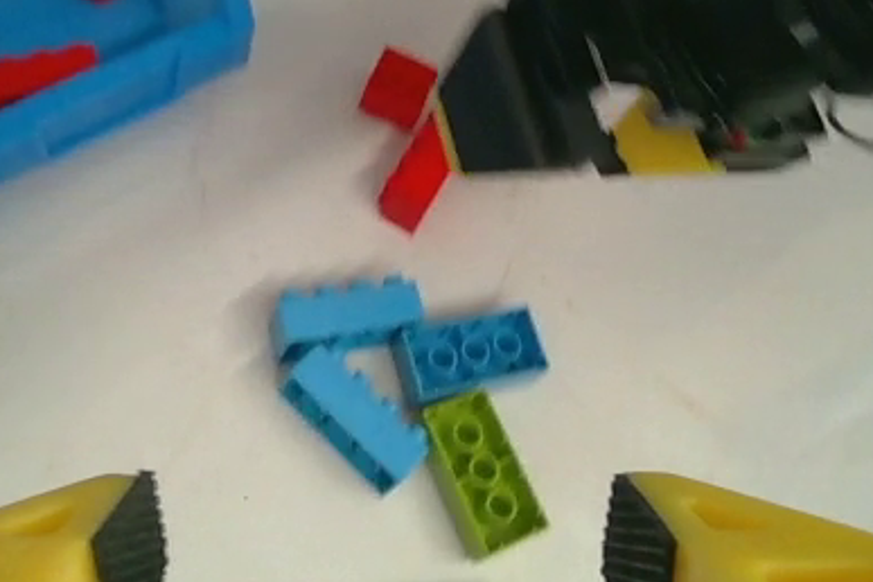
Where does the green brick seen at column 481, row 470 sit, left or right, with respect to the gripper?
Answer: Right for the green brick seen at column 481, row 470.
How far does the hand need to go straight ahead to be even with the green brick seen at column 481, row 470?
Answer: Roughly 22.0cm.
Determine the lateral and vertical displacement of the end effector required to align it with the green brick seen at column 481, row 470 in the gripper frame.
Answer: The gripper should go 4.6cm right and 20.1cm down.
